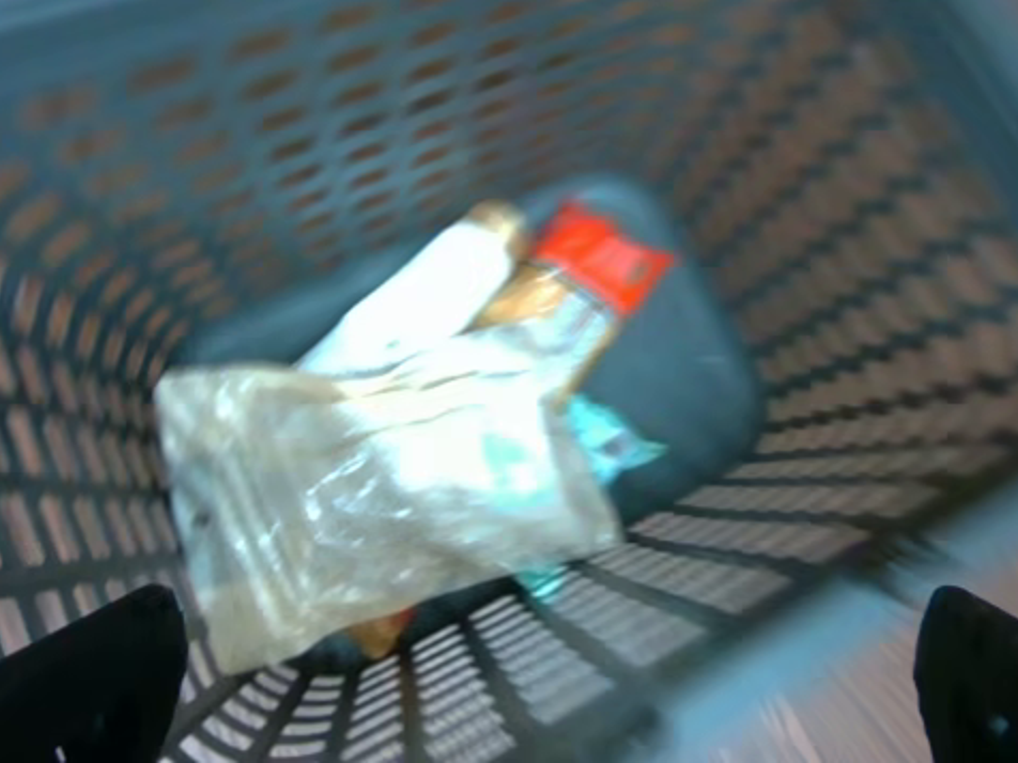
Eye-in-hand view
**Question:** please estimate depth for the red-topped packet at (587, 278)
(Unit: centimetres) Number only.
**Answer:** 44.0

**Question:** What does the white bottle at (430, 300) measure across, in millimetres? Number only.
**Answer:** 52

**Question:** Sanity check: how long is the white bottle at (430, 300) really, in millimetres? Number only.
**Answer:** 147

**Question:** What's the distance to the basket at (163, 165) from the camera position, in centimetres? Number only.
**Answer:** 29.4

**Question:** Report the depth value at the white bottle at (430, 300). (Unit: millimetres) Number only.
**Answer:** 421

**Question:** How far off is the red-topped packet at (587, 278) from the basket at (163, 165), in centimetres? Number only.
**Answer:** 24.1

